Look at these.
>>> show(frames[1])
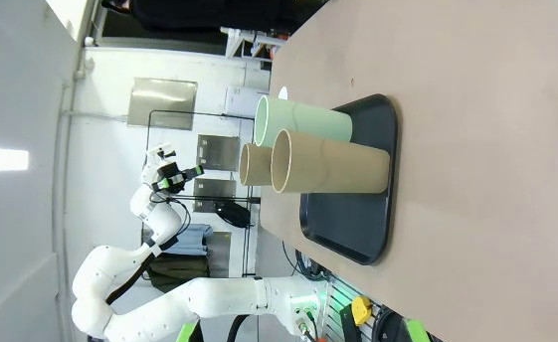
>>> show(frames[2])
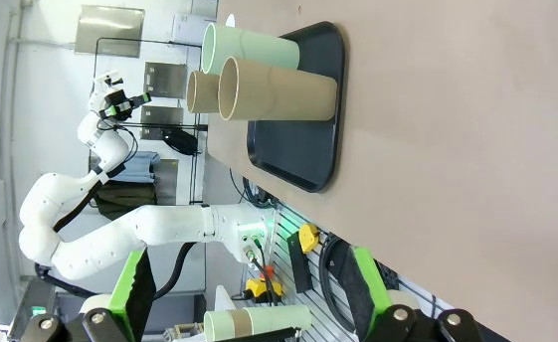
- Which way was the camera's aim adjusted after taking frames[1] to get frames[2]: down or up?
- down
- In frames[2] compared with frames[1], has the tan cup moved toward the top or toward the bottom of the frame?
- toward the top
